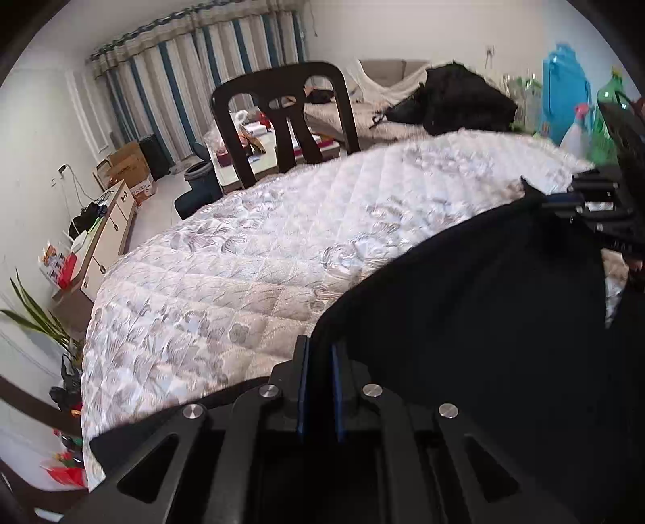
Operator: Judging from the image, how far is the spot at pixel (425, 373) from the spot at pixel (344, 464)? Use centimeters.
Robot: About 6.3 centimeters.
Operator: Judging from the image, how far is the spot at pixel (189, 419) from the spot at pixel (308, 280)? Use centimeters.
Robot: About 14.9 centimeters.
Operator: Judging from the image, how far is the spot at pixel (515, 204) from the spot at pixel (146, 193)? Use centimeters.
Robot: About 310.5 centimeters.
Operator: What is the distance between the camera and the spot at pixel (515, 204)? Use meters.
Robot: Estimated at 0.165 meters.
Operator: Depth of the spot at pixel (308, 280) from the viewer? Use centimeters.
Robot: Estimated at 19.9 centimeters.
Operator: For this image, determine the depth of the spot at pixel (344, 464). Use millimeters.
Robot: Roughly 91 millimeters.
